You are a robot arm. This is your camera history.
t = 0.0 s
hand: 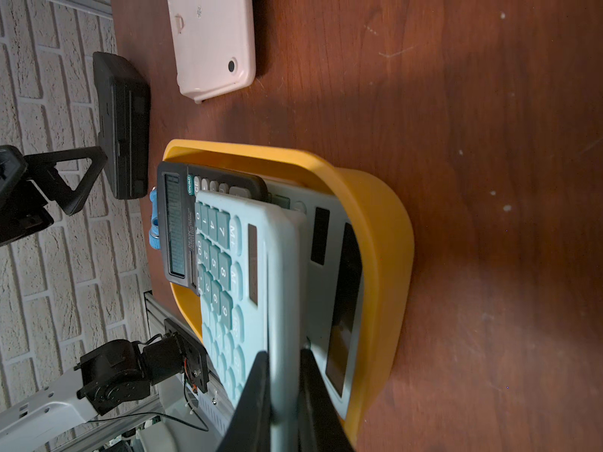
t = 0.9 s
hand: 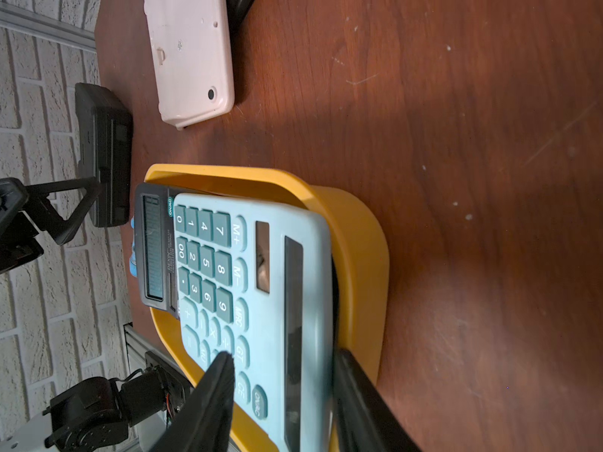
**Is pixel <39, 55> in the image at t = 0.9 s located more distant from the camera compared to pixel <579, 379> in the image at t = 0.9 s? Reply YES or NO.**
YES

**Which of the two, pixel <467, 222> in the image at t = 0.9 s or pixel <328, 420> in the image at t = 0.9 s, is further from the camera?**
pixel <467, 222> in the image at t = 0.9 s

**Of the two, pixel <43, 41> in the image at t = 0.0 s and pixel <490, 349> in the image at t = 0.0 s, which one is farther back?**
pixel <43, 41> in the image at t = 0.0 s

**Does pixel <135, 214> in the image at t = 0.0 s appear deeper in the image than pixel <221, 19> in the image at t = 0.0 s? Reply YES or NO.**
YES

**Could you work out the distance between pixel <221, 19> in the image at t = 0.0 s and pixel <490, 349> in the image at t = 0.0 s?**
about 26.6cm

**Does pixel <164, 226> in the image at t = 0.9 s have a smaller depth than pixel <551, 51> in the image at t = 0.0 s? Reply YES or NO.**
NO

